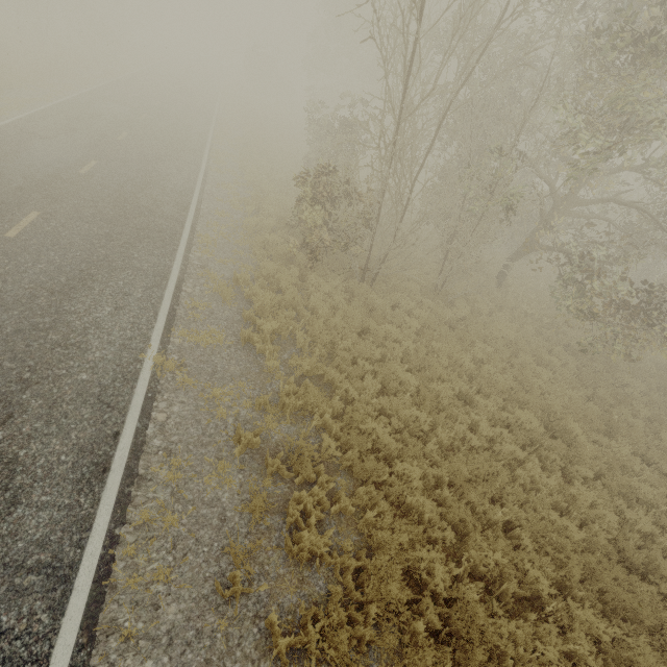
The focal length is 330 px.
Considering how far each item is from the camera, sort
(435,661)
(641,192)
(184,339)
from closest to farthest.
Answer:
(435,661) < (184,339) < (641,192)

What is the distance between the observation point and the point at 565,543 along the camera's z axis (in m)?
6.14

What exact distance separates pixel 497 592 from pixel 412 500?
70.8 inches

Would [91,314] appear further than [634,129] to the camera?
No

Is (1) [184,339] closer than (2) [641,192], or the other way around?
(1) [184,339]

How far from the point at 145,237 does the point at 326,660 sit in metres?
10.4

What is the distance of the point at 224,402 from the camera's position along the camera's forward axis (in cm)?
653

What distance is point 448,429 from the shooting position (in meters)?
7.83

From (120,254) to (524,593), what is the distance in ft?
36.7

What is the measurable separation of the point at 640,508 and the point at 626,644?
371 centimetres

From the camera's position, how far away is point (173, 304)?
8.10 metres

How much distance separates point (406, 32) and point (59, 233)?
9.51m

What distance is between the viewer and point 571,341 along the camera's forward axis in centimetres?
1385

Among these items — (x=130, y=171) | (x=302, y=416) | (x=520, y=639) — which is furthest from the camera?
(x=130, y=171)

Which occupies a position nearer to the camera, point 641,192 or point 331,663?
point 331,663

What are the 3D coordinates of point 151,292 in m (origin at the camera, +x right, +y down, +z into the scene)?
(-4.41, -1.00, 8.09)

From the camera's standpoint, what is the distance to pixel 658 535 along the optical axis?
7.26 meters

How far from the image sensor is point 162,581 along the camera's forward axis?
13.9 feet

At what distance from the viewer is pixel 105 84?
75.0ft

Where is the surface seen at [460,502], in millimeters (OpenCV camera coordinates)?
(2380, 3184, 6270)

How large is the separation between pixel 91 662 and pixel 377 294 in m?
10.4

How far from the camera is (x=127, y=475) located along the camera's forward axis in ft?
16.2
